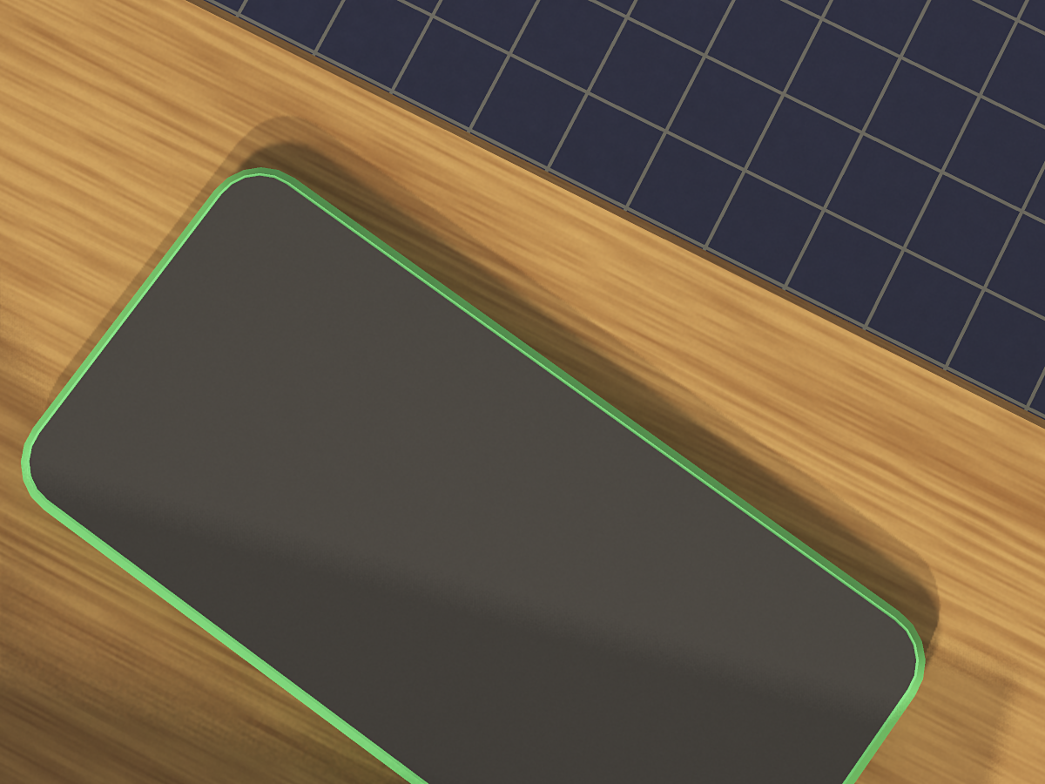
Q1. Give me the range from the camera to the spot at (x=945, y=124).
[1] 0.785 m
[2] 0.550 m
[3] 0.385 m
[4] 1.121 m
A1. [4]

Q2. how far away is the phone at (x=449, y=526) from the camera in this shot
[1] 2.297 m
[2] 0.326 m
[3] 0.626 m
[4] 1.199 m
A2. [2]

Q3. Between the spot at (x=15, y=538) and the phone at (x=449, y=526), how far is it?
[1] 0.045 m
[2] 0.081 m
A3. [2]

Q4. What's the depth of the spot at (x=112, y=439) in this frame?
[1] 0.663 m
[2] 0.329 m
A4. [2]

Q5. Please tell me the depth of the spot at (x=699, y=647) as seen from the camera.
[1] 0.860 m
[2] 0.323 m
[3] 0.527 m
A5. [2]

